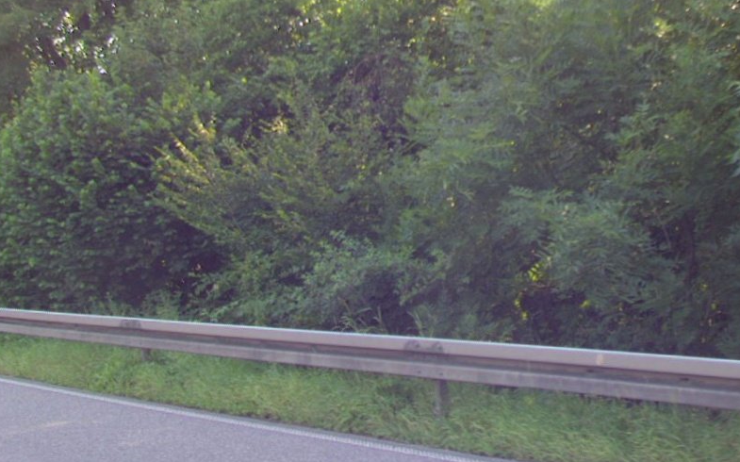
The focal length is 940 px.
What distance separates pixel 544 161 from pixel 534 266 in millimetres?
1318

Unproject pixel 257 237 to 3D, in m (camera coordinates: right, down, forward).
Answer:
(-1.56, 0.08, 13.02)

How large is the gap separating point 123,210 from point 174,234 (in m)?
0.86

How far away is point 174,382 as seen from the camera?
942 centimetres

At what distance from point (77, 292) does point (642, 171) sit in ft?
31.4

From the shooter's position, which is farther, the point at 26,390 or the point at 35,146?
the point at 35,146

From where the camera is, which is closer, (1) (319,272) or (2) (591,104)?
(2) (591,104)

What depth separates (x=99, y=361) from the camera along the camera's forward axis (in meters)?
10.7

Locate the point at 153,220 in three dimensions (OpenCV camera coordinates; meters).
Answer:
(-3.43, -0.17, 14.81)

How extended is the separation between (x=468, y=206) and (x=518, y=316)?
1.51 meters

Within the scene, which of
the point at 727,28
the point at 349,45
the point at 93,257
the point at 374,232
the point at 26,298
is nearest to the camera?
the point at 727,28

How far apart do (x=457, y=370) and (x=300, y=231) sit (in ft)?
15.8

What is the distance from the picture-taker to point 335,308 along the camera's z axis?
35.5 feet

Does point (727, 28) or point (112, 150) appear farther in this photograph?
point (112, 150)

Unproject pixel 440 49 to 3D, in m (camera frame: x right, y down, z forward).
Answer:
(1.36, -3.44, 18.39)

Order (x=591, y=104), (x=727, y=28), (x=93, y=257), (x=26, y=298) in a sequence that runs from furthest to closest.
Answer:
(x=26, y=298)
(x=93, y=257)
(x=591, y=104)
(x=727, y=28)

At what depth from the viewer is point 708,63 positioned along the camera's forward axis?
7.95 metres

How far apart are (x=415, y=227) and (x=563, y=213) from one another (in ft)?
11.9

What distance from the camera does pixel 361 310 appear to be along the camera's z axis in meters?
10.8

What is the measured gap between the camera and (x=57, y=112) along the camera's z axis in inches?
633

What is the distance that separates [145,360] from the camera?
10.0 meters

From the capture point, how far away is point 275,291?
12.2m

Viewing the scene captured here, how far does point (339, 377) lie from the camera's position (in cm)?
846
